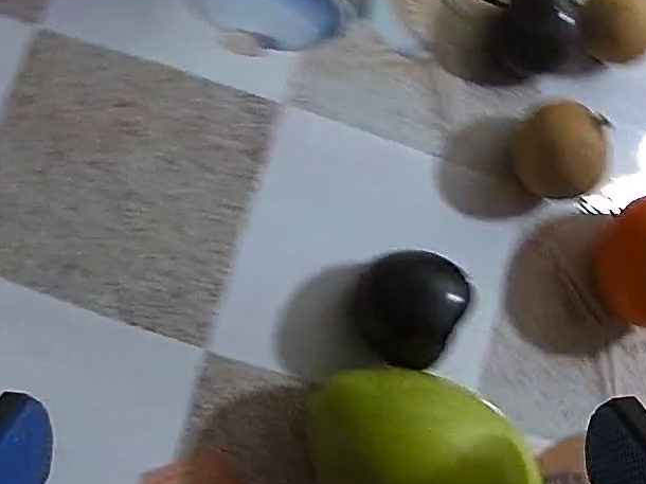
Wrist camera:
Could you say which is larger in real life, the glossy oval green fruit at (430, 472) or the dark fruit at (412, 301)?
Answer: glossy oval green fruit
Using the glossy oval green fruit at (430, 472) as the origin, is the dark fruit at (412, 301) up or down along the image's vertical axis?
Answer: up
